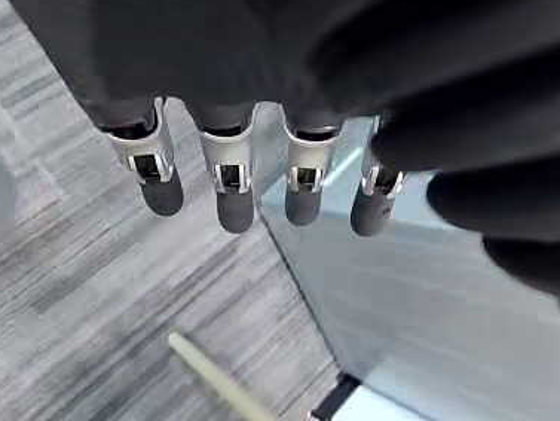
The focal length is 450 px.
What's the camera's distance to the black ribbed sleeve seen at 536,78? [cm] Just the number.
5.2

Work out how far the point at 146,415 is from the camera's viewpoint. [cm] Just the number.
75.4

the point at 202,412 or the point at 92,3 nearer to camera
point at 92,3

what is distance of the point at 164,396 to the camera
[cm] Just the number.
76.9

